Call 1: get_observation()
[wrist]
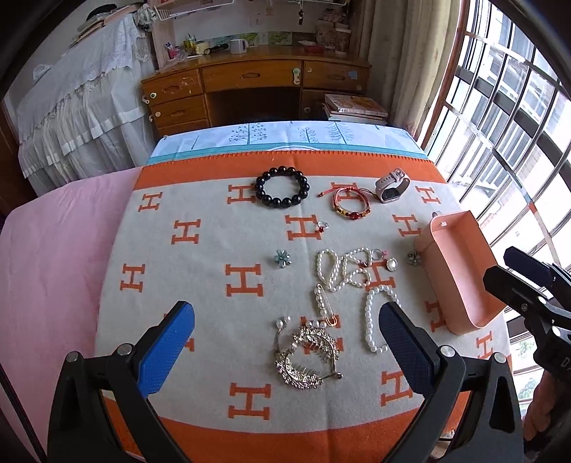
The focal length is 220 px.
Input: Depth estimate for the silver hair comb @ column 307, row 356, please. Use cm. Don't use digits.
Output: Twenty-two centimetres.
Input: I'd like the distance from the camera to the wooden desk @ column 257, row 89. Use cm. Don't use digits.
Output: Ninety-eight centimetres.
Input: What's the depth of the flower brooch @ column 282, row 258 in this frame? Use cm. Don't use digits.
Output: Twenty-seven centimetres.
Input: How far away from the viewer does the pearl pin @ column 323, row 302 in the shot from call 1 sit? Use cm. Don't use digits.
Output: Twenty-five centimetres.
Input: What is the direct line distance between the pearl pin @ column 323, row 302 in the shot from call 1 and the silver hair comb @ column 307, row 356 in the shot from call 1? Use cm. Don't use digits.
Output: Seven centimetres.
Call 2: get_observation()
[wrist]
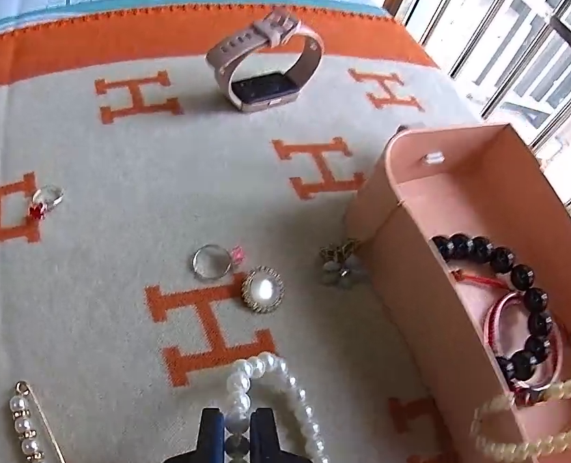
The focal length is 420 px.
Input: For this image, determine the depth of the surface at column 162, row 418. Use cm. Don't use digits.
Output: Fourteen centimetres.
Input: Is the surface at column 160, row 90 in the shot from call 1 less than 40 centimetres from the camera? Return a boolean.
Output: False
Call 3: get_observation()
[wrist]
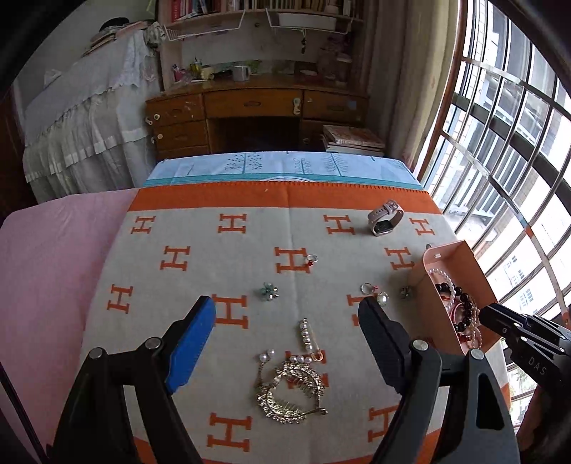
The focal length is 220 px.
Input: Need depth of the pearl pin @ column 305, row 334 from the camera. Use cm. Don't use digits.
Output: Twenty-four centimetres.
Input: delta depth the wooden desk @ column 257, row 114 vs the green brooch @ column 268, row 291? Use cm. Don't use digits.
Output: Seventy-one centimetres.
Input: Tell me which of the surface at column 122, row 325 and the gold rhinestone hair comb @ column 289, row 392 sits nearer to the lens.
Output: The gold rhinestone hair comb @ column 289, row 392.
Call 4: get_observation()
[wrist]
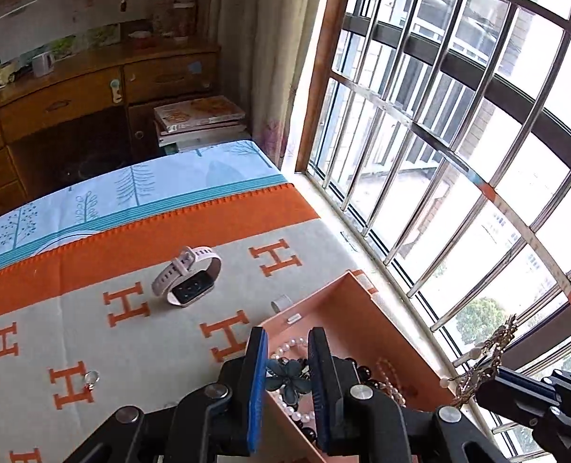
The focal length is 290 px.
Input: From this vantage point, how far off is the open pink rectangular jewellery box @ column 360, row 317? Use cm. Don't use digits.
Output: Twenty-seven centimetres.
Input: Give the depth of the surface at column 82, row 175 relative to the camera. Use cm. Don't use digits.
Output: One hundred five centimetres.
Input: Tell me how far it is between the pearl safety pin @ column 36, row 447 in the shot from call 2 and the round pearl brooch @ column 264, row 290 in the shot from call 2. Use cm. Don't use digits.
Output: Eleven centimetres.
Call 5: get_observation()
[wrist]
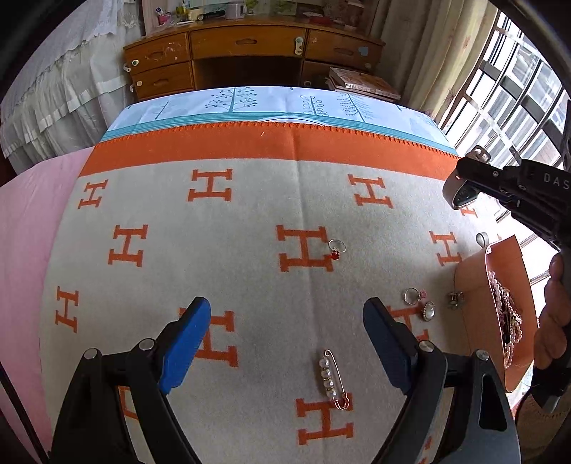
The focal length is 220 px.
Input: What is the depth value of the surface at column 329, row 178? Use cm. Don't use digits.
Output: Twenty-three centimetres.
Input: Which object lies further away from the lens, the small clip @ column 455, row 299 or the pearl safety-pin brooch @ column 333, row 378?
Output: The small clip.
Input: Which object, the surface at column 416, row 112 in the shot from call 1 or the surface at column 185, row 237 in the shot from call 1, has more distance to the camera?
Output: The surface at column 416, row 112 in the shot from call 1.
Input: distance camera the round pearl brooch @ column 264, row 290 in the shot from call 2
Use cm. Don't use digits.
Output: Eighteen centimetres.
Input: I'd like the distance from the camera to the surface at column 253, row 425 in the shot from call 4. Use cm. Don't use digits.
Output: Seven centimetres.
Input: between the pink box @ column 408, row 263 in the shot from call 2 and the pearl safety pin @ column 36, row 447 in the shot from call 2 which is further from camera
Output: The pink box.
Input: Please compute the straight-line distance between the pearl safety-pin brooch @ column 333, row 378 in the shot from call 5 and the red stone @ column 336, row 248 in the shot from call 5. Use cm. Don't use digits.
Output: Eleven centimetres.
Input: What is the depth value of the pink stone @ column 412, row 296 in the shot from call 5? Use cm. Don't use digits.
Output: Eighteen centimetres.
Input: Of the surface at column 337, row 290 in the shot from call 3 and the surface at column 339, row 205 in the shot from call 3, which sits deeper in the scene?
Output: The surface at column 339, row 205 in the shot from call 3.
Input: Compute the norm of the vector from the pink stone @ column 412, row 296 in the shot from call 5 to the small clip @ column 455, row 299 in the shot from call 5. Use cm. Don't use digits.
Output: Six centimetres.
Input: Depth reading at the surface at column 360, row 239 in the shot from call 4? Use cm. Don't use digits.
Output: Eighty-seven centimetres.
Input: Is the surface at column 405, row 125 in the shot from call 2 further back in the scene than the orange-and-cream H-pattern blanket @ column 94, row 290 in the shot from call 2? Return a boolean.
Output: True
